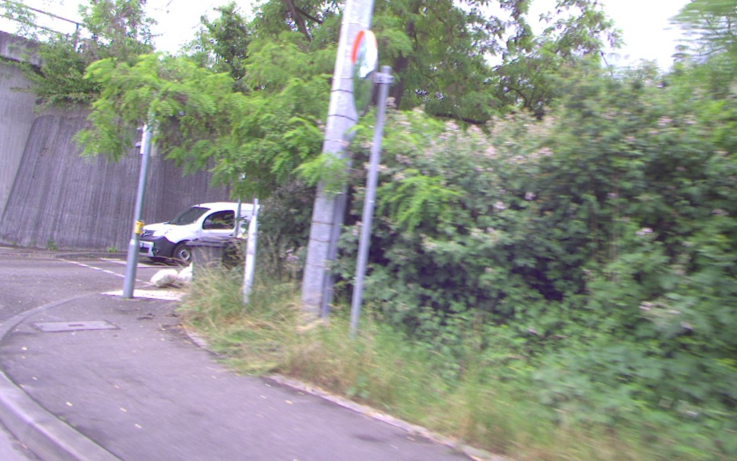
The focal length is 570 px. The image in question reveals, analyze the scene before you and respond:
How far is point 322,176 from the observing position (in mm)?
7044

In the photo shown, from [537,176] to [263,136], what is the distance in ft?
13.4

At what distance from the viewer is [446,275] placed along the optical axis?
6.43 m

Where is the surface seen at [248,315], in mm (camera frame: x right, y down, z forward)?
(-1493, 1043, 7466)

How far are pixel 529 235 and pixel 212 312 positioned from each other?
4.03 meters

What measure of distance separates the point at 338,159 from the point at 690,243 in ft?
12.8

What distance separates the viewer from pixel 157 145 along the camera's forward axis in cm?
904

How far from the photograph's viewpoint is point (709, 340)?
445 centimetres

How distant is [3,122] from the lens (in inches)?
764

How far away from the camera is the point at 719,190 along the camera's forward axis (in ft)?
16.1

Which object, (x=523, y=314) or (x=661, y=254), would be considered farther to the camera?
(x=523, y=314)

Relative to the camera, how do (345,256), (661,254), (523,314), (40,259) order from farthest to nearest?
1. (40,259)
2. (345,256)
3. (523,314)
4. (661,254)

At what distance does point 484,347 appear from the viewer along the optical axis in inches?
241

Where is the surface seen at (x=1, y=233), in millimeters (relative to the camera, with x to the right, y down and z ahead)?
(-10983, 121, 18879)

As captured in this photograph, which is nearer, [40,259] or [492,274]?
[492,274]

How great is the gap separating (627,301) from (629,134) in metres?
1.65

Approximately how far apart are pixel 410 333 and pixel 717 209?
3366mm

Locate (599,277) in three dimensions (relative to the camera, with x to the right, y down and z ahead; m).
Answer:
(2.33, 0.46, 5.54)

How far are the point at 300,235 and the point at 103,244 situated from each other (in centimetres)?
1163

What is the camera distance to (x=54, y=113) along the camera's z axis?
1886 centimetres

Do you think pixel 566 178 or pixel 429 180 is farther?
pixel 429 180

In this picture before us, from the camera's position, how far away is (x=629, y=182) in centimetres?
523

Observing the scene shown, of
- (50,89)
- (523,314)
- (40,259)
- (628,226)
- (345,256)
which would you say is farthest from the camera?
(50,89)
